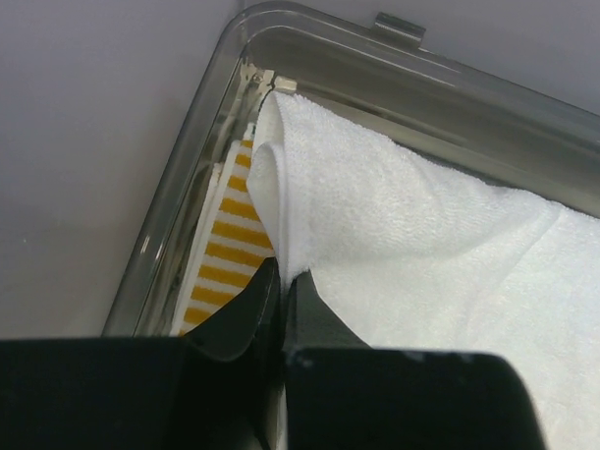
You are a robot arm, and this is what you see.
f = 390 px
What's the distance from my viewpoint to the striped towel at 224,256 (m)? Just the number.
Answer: 0.265
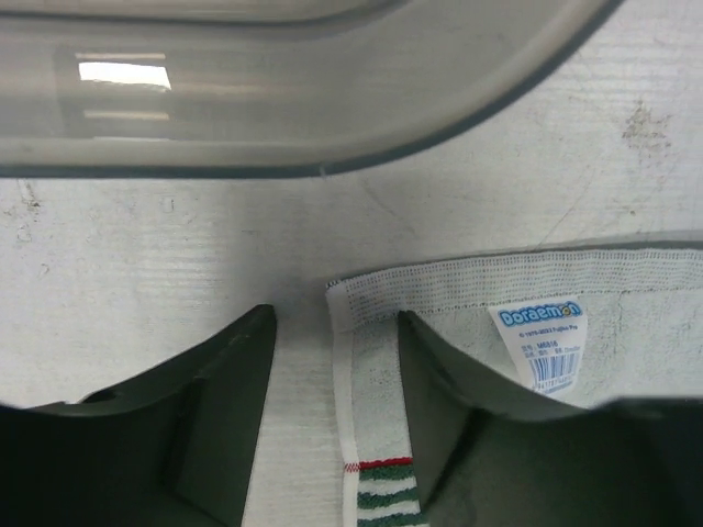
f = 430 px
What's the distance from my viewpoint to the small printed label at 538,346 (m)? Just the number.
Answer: 0.163
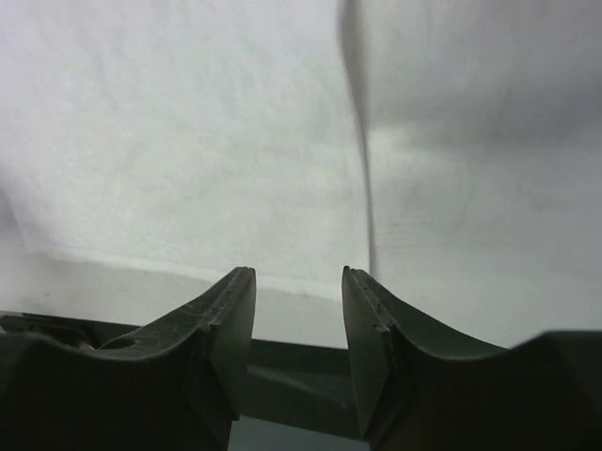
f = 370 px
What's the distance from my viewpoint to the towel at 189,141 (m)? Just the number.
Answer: 0.251
